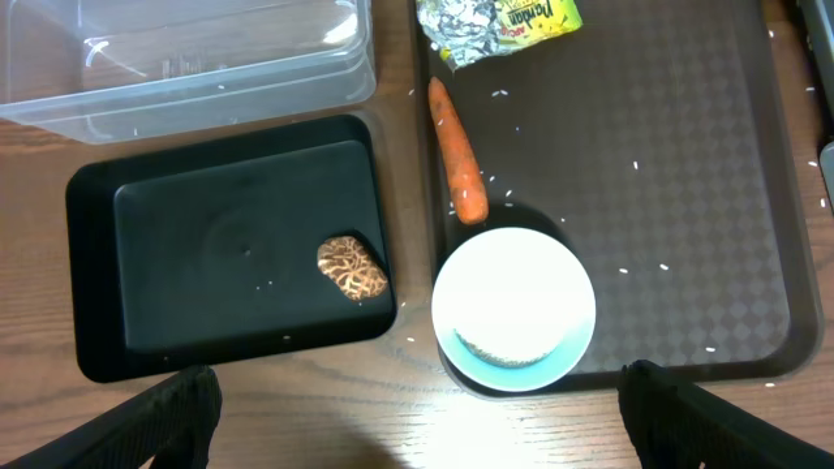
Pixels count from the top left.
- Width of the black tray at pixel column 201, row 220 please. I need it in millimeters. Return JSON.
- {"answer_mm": 268}
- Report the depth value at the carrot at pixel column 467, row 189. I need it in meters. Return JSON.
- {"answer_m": 0.345}
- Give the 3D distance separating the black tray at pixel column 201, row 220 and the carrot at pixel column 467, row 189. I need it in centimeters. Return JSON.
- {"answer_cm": 24.5}
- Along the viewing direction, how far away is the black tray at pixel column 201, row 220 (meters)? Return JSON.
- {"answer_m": 0.389}
